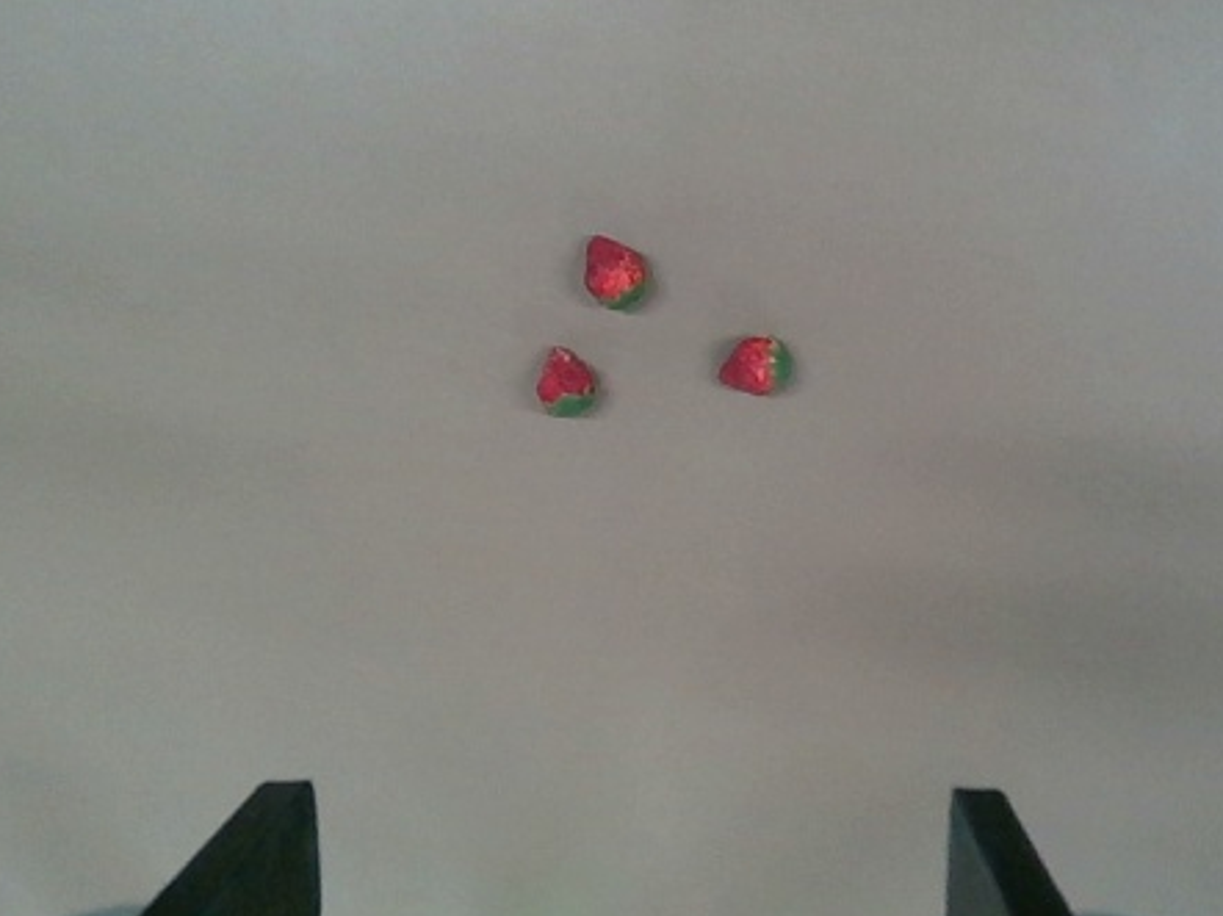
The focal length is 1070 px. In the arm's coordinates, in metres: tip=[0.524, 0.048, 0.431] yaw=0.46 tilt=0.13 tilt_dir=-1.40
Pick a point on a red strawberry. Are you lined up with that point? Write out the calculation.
Red strawberry: pixel (759, 363)
Going straight down, the gripper lands at: (717, 337)
Offset right in the image ~ 0.022 m
Offset up in the image ~ -0.013 m
Image right, in the arm's axes = (cos(yaw), sin(yaw)) = (cos(0.46), sin(0.46)) = (0.896, 0.444)
Image up, in the arm's axes = (-sin(yaw), cos(yaw)) = (-0.444, 0.896)
Move = offset right * image right + offset up * image up = 0.022 * (0.896, 0.444) + (-0.013) * (-0.444, 0.896) = (0.025, -0.002) m
Target = tip + move = (0.524, 0.048) + (0.025, -0.002) = (0.549, 0.046) m
Distance to move = sqrt(0.025**2 + (-0.002)**2) = 0.025 m
Lined up (within 0.02 m)? 0.025 >= 0.02, so no
